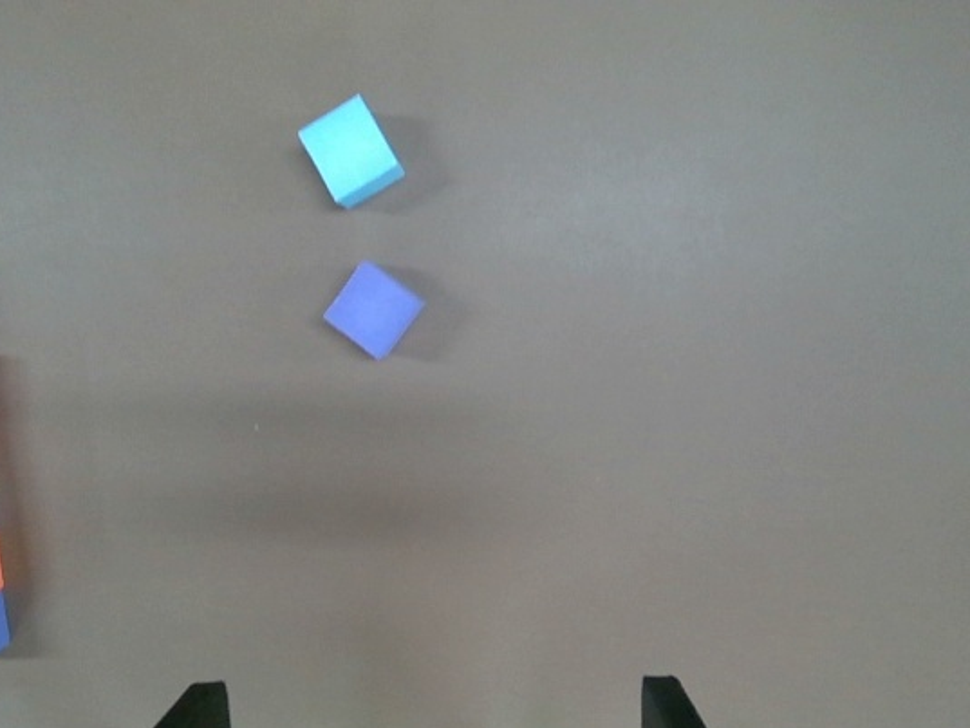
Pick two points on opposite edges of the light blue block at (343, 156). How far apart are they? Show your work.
True span ≈ 5.8 cm
Endpoints: (319, 170), (382, 135)
Span in pixels = √((382 - 319)² + (170 - 135)²) = 72 px
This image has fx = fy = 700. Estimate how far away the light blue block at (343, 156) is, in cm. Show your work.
Distance = focal length × true span / span in pixels = 700 × 5.8 / 72 = 56.4 cm
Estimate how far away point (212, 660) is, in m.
0.721
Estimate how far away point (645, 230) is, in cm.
62.4
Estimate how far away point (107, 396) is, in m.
0.665
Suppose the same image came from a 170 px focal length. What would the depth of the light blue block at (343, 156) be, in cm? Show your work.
Distance = focal length × true span / span in pixels = 170 × 5.8 / 72 = 13.7 cm
